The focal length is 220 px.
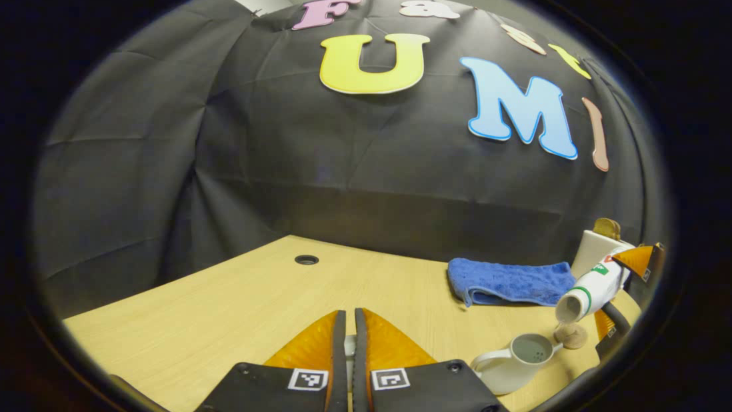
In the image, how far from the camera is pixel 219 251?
664 mm

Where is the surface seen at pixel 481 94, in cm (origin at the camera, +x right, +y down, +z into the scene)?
(34.9, -38.4, 49.5)

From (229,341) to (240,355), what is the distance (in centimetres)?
3.2

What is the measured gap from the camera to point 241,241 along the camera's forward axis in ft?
2.227

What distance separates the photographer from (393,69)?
537 millimetres

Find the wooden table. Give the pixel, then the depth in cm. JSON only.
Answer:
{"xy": [219, 315], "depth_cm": 22.1}

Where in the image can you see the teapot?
(515, 365)

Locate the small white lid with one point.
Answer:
(351, 347)

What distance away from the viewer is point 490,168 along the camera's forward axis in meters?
0.524

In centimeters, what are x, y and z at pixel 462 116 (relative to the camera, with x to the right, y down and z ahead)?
(27.8, -29.4, 52.6)

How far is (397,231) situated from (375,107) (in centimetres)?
41.3

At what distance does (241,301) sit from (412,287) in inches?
13.46

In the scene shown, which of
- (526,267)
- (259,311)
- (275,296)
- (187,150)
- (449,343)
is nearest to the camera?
(449,343)

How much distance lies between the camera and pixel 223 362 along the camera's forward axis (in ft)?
0.442

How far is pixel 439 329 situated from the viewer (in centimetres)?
27.4

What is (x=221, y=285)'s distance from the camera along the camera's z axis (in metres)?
0.309

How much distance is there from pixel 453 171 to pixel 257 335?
0.596m

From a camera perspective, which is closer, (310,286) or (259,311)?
(259,311)

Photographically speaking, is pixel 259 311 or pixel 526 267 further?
pixel 526 267

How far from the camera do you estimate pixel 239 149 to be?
64.7cm
